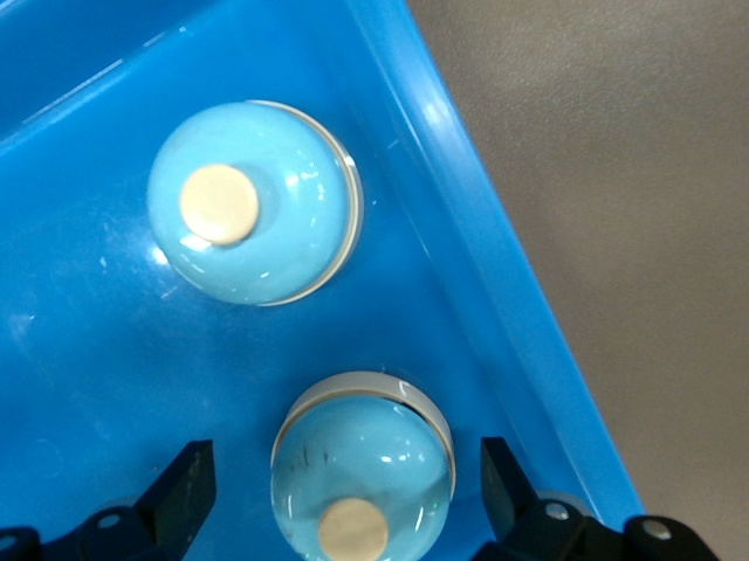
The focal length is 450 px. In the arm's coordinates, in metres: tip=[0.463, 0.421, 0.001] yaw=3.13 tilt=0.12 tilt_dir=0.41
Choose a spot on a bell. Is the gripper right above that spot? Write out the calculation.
Bell: pixel (363, 462)
Spot straight below the gripper: (347, 446)
Gap right in the picture ~ 0.010 m
Gap up in the picture ~ 0.013 m (measured in the arm's xy plane; from this camera angle, the point appears below the landing spot)
Picture right, in the arm's axes = (cos(yaw), sin(yaw)) = (cos(3.13), sin(3.13)) = (-1.000, 0.012)
Picture up, in the arm's axes = (-sin(yaw), cos(yaw)) = (-0.012, -1.000)
Move = gap right * picture right + gap up * picture up = 0.010 * (-1.000, 0.012) + 0.013 * (-0.012, -1.000) = (-0.010, -0.013) m
Target = tip + move = (0.463, 0.421) + (-0.010, -0.013) = (0.453, 0.408) m
Distance to move = sqrt((-0.010)**2 + (-0.013)**2) = 0.016 m
Lined up (within 0.02 m)? 0.016 < 0.02, so yes
